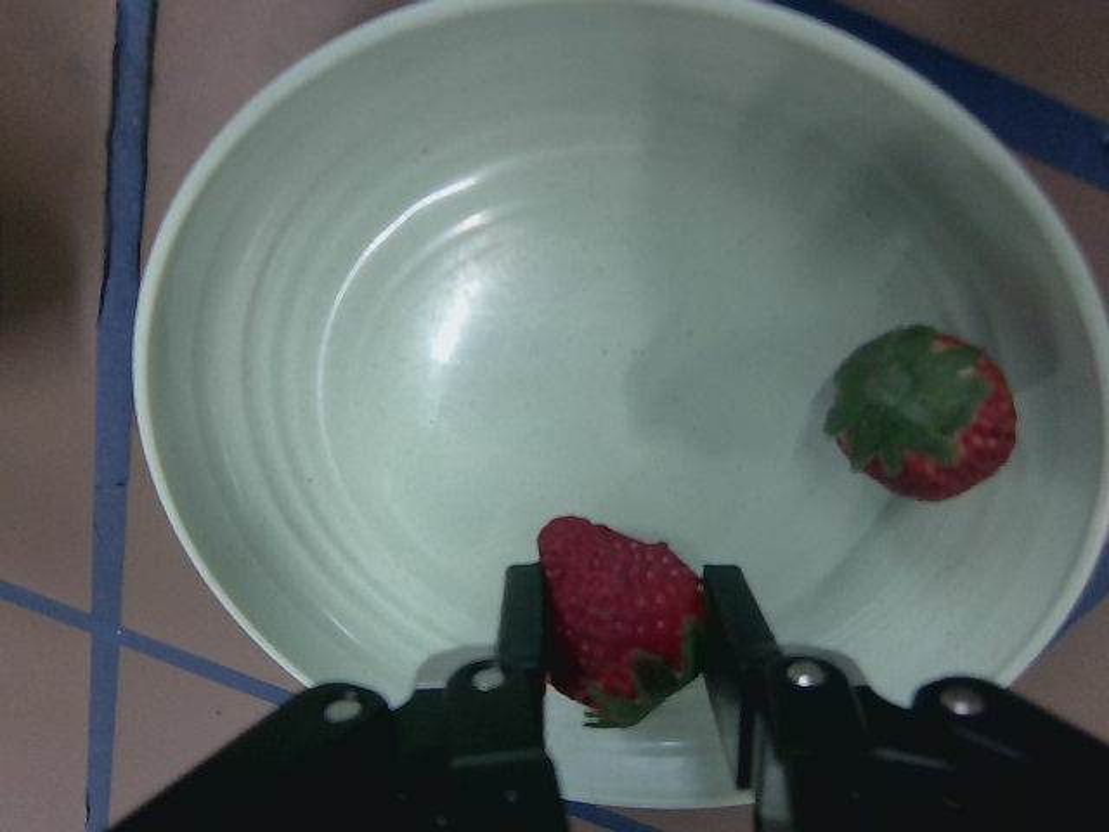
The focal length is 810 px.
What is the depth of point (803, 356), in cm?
16.4
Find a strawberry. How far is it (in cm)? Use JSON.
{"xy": [626, 598], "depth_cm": 13.8}
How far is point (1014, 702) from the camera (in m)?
0.10
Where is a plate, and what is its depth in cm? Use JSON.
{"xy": [517, 264], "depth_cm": 16.3}
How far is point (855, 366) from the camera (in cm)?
14.9
